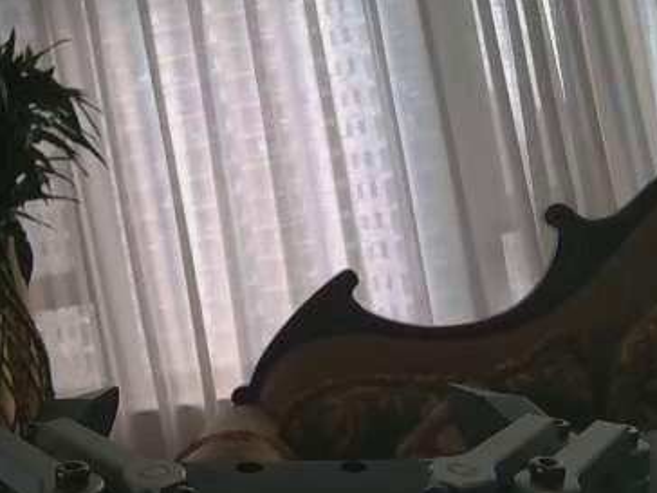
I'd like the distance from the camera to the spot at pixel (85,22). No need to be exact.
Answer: 8 feet
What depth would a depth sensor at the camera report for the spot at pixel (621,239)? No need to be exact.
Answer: 6 feet
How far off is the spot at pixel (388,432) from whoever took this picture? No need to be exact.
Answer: 5 feet
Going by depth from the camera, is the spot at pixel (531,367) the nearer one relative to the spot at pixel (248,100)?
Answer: yes
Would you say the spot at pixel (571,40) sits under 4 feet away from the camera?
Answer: no
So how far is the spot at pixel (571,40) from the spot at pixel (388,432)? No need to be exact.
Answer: 5 feet
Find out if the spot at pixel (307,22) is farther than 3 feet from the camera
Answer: yes
